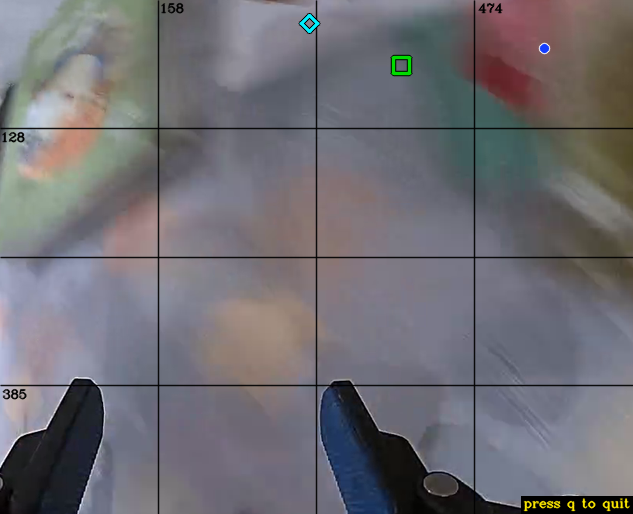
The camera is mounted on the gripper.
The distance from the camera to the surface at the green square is 16.5 cm.
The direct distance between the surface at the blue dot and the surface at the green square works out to 5.4 cm.
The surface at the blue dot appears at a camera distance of 13.2 cm.
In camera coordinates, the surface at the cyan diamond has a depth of 19.3 cm.
